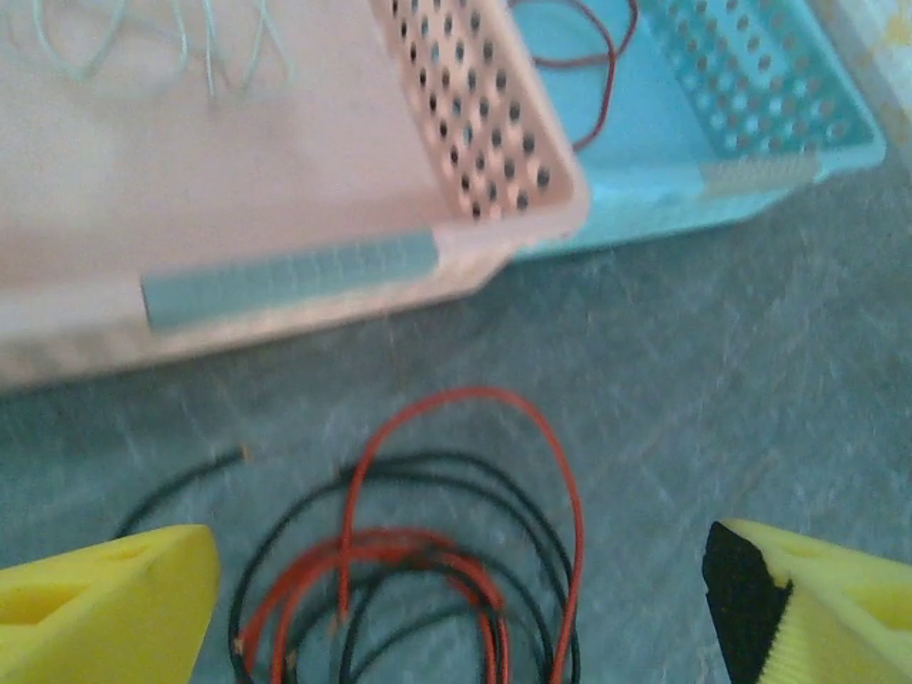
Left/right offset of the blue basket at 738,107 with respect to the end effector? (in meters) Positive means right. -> +0.174
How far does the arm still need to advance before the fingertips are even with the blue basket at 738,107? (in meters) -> 0.307
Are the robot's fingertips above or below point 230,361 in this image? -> below
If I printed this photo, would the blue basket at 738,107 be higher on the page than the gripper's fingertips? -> yes
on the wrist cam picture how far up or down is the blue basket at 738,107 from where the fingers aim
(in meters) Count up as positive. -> +0.054
